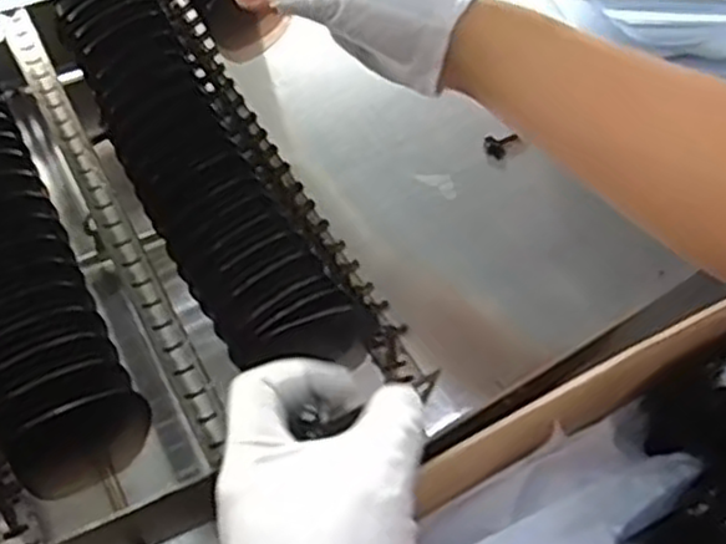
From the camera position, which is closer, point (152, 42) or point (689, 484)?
point (152, 42)

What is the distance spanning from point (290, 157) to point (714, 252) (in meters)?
0.282

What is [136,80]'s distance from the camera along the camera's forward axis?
1.352 ft

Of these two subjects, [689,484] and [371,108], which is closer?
[689,484]

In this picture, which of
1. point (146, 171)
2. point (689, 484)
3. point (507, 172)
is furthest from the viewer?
point (507, 172)

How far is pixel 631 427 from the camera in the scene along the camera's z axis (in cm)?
50.1

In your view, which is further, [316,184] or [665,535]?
[316,184]

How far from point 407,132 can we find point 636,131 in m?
0.205

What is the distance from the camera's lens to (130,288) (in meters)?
0.389

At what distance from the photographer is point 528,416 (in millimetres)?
425

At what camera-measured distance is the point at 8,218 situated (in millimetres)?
334

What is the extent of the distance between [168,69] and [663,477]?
13.04 inches

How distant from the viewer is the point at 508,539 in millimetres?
437

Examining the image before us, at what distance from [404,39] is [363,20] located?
0.022 meters

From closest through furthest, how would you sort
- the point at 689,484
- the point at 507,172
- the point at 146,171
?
the point at 146,171, the point at 689,484, the point at 507,172

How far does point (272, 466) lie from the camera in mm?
292

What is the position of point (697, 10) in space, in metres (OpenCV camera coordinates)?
(0.216, -0.172, 0.588)

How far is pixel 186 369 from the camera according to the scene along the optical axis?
0.371 m

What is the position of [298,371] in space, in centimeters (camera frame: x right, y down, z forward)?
(-2.6, 3.8, 33.0)

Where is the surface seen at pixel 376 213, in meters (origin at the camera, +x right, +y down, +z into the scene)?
(0.007, -0.040, 0.575)

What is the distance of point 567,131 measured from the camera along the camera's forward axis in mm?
387

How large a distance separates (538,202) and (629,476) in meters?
0.168

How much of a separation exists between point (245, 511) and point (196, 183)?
16.7 cm
